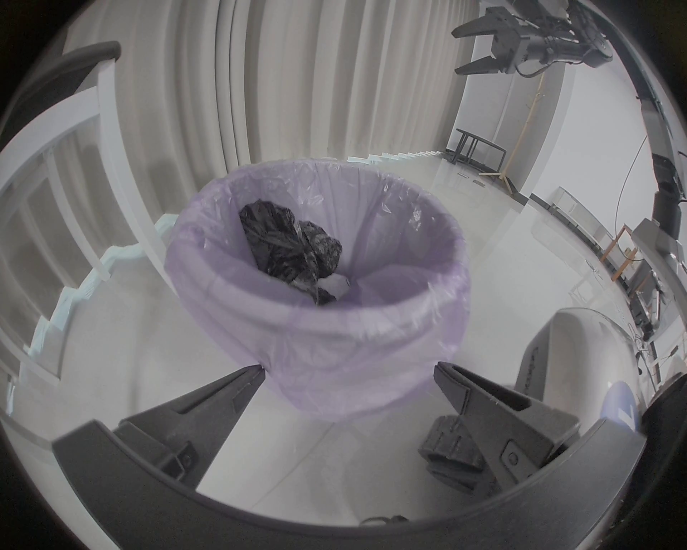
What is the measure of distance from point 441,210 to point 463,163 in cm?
280.4

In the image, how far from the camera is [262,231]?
179 millimetres

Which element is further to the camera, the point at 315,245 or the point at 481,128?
the point at 481,128

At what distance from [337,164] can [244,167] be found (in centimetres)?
11.5

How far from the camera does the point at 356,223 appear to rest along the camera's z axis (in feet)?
0.846

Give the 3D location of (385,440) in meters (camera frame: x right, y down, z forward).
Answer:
(0.060, 0.238, 0.207)

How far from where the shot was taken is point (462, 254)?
0.117m

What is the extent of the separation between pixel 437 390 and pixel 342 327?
0.309 metres

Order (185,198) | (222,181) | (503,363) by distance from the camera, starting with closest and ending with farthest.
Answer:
(222,181) < (503,363) < (185,198)

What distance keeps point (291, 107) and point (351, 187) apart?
0.691m

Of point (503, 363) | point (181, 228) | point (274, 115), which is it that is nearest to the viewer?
point (181, 228)

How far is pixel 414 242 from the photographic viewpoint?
181 millimetres

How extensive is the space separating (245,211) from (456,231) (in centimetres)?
20.4

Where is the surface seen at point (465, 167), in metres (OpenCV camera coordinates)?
(1.499, -1.337, 1.822)

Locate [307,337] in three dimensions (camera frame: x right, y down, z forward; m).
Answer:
(-0.014, 0.023, 0.067)

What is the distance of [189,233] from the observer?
97 mm

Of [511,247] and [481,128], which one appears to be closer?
[511,247]

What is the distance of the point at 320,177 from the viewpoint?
223mm

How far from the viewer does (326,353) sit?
0.071 m

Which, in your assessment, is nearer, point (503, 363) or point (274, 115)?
point (503, 363)

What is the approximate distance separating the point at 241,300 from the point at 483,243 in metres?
0.825

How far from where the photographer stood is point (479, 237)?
650mm

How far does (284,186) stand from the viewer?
0.210 m
